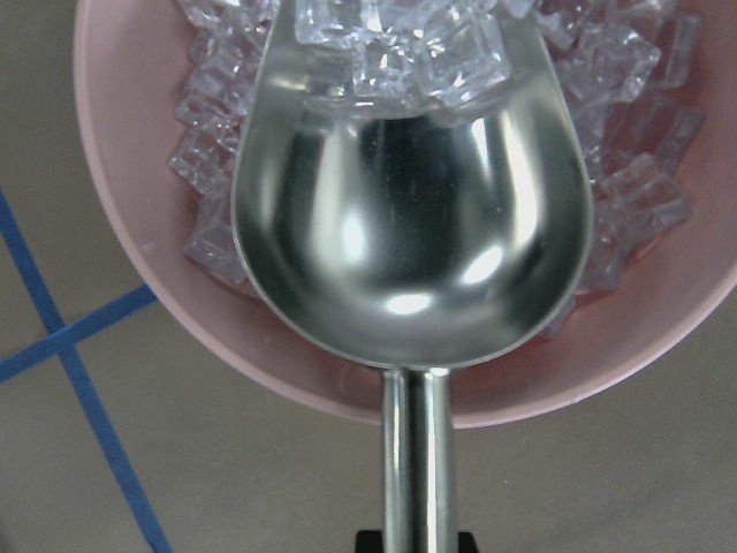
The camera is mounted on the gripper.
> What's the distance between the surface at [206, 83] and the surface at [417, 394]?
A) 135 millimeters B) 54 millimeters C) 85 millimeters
A
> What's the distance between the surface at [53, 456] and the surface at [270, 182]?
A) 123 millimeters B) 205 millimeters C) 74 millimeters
B
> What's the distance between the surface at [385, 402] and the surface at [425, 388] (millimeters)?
11 millimeters
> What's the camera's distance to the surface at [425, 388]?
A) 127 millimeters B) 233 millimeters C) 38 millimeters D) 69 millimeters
A
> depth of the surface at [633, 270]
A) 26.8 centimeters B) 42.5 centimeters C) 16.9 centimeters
C
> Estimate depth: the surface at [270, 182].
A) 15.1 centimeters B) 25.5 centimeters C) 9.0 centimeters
A
